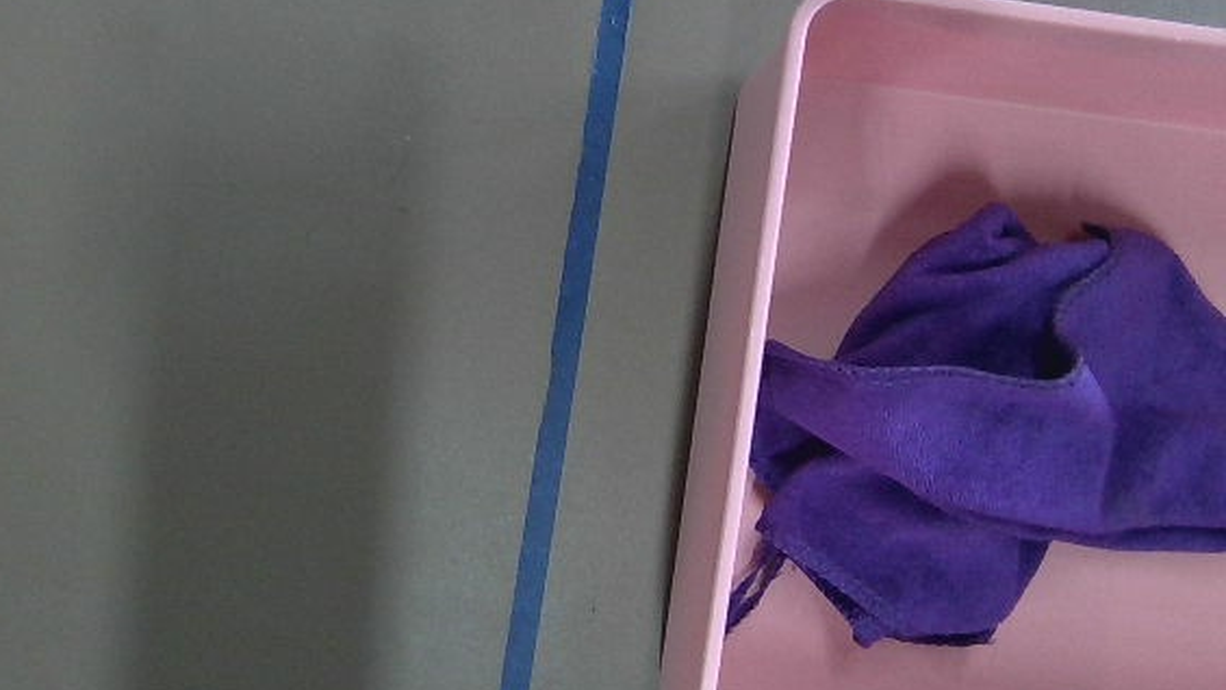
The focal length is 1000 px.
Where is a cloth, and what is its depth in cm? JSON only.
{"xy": [988, 452], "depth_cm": 30.3}
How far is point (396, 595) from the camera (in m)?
0.355
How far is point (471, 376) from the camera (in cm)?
35.2
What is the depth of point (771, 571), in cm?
35.0
